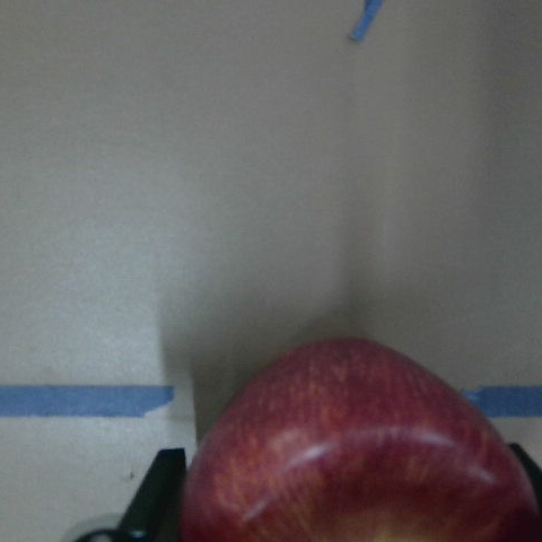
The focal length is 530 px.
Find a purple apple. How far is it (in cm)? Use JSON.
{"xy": [346, 445], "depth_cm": 11.2}
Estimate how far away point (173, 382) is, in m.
0.15
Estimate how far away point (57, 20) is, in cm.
13.3
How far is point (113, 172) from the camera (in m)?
0.14
